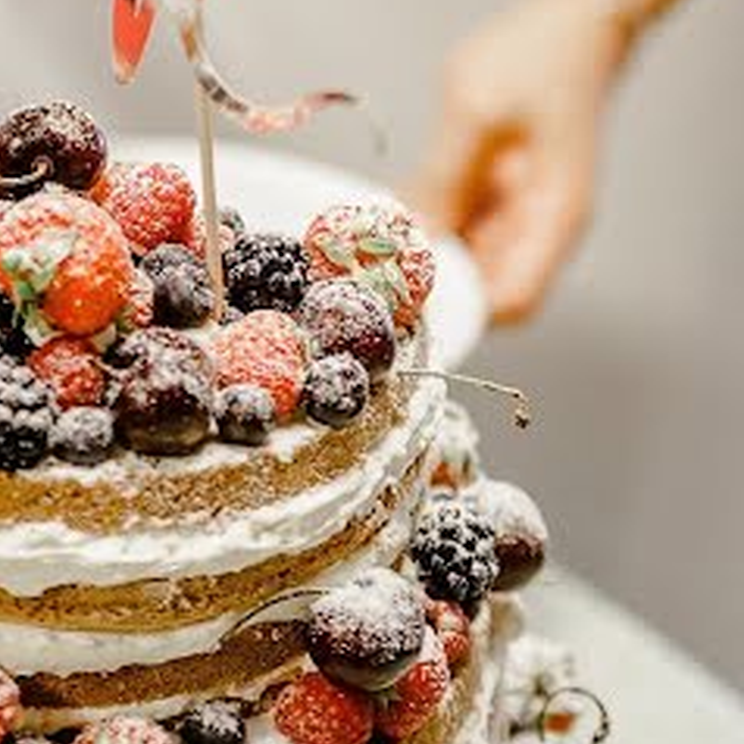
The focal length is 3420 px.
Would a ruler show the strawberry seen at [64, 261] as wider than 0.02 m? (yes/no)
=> yes
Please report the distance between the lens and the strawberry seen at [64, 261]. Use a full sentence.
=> The image puts the strawberry seen at [64, 261] at a depth of 0.812 m.
